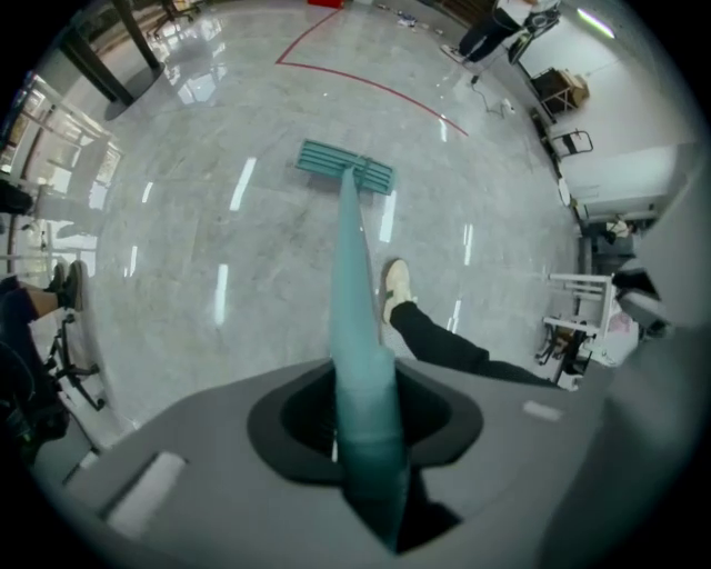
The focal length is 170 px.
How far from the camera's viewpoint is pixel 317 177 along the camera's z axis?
21.21 inches

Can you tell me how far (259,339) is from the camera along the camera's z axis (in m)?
0.53

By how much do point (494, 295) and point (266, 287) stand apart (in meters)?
1.21

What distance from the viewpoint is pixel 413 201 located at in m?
0.65

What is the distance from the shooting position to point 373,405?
0.262ft

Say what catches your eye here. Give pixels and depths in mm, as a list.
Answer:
- handle (356,277): 125 mm

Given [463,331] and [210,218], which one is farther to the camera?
[463,331]

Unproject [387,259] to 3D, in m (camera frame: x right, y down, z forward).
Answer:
(0.121, -0.084, 0.640)

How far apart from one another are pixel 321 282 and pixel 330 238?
160 millimetres

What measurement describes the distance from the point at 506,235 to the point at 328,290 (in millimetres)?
1184

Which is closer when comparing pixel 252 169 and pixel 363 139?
pixel 252 169

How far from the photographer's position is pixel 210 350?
0.48 meters

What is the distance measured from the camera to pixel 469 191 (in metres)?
0.75

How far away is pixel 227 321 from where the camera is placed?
0.49 meters

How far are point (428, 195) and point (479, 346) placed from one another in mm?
919

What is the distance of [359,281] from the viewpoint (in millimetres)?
123

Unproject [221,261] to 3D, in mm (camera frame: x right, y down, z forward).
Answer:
(-453, -65, 475)
